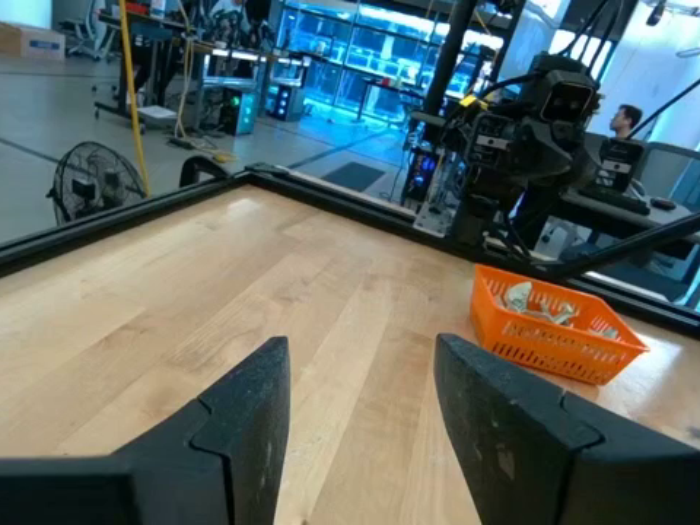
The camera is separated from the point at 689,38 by 404.7 cm.
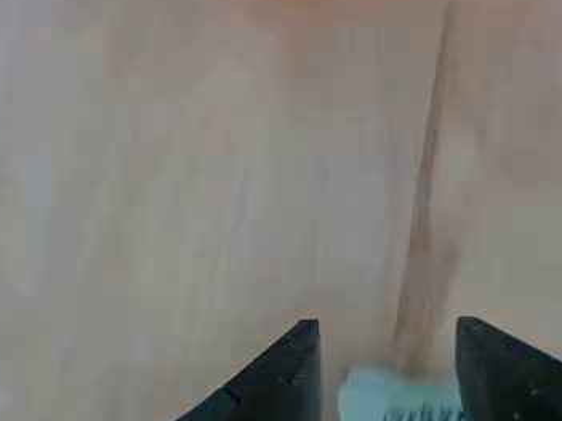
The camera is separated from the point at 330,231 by 14.0 cm.
